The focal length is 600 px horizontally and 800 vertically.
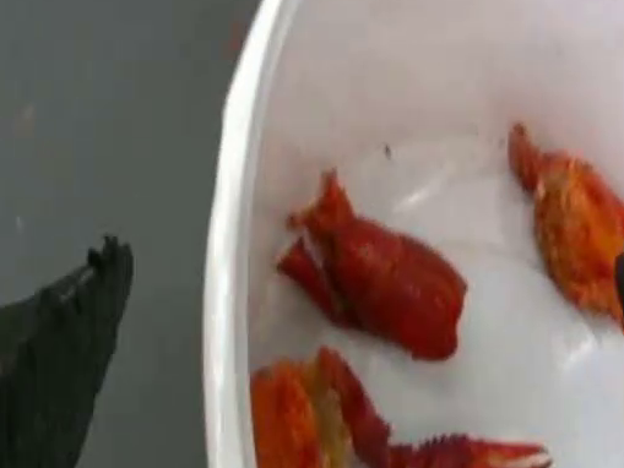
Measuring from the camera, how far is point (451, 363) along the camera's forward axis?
0.208 metres

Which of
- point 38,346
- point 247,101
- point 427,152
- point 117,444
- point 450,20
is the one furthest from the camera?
point 427,152

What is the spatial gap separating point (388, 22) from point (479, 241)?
0.078 metres

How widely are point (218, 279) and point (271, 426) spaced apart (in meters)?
0.080

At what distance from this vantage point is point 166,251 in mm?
189

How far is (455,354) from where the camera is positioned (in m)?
0.209

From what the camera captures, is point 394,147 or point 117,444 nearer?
point 117,444

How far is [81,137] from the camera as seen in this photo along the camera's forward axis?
0.630 feet

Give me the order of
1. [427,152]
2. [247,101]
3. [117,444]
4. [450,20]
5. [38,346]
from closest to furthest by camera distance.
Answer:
[38,346] → [247,101] → [117,444] → [450,20] → [427,152]

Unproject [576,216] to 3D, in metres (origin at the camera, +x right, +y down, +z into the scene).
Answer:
(0.096, -0.005, 0.213)

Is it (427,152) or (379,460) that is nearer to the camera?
(379,460)

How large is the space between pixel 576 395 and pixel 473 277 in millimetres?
52

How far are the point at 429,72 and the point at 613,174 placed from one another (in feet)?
0.262

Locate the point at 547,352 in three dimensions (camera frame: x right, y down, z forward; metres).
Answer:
(0.089, 0.034, 0.222)

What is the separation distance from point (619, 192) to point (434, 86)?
8.0cm

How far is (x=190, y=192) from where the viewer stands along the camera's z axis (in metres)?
0.198

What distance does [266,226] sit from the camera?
19.8cm

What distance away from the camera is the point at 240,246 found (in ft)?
0.336

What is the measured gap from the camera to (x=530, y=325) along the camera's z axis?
0.223 m

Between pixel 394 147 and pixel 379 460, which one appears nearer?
pixel 379 460

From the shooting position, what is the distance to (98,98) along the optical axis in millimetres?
198

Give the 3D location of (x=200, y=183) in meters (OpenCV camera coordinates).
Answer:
(-0.037, -0.013, 0.200)

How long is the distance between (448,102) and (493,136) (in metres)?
0.024
